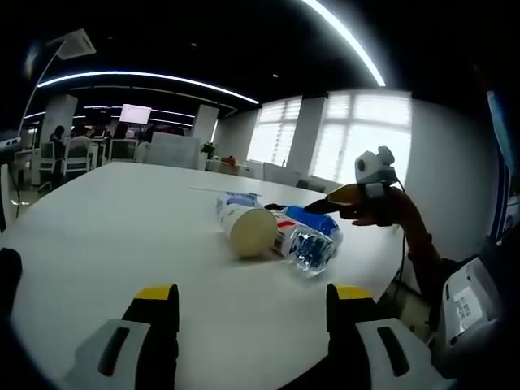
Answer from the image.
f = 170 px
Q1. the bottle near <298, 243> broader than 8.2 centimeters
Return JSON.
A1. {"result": false}

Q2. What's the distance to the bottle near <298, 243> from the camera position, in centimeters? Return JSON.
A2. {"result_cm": 24.5}

